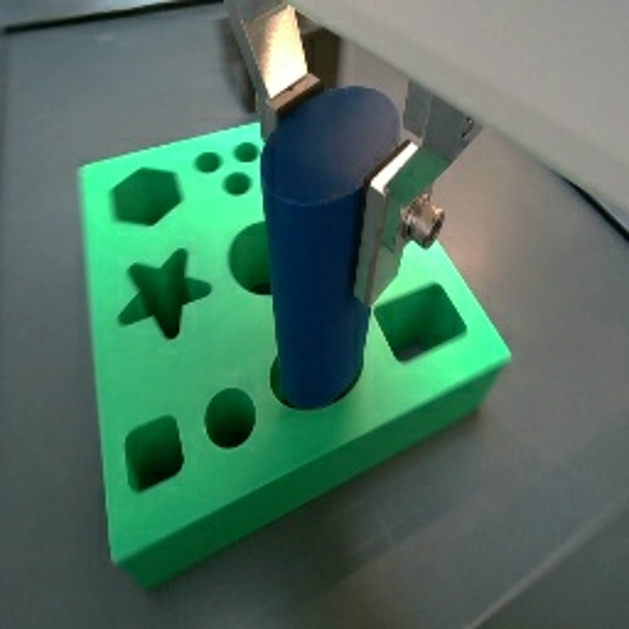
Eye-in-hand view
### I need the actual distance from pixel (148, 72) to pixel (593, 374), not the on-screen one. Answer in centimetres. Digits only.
51.6

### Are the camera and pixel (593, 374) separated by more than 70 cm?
No.

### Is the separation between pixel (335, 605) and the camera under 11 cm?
No.

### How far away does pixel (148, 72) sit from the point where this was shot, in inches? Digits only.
18.3

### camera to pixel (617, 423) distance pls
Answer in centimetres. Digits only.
27.1

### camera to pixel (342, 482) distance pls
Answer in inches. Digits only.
9.3

